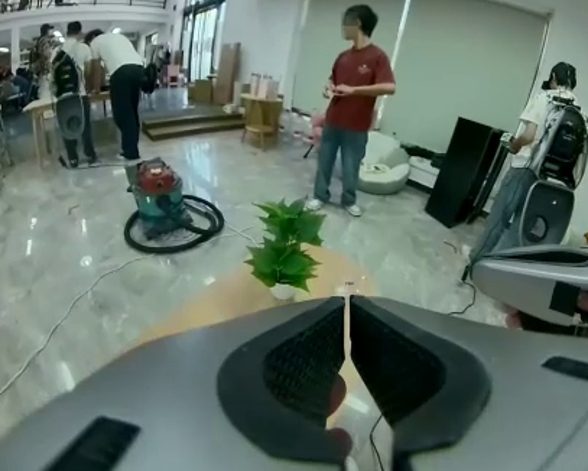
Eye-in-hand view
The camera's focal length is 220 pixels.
Operator: Which is the more faraway one, pixel (252,207) or pixel (318,6)?
Robot: pixel (318,6)
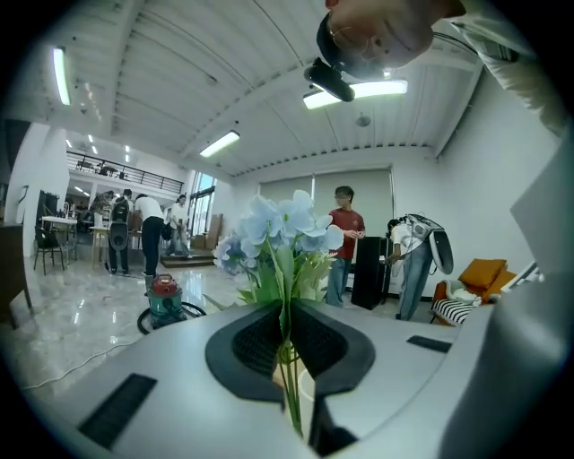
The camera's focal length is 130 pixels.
Operator: Which is the more faraway one, pixel (299,136) or pixel (291,178)?
Robot: pixel (291,178)
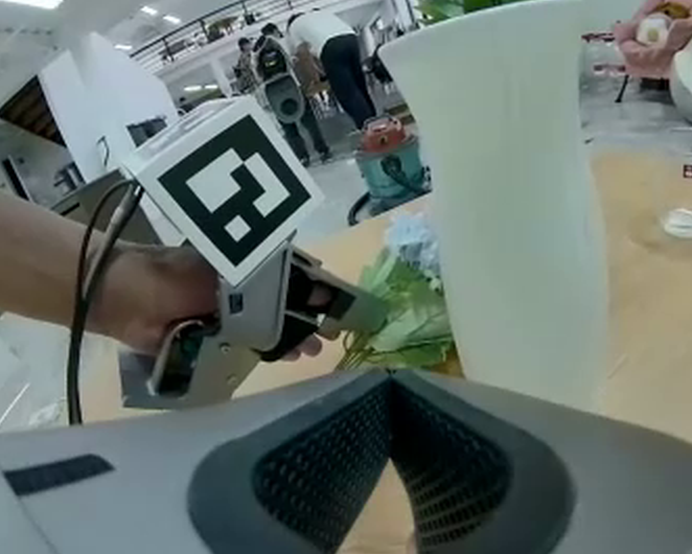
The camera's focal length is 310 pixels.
Operator: Which is the more faraway one, pixel (136,391) or pixel (262,74)?
Robot: pixel (262,74)
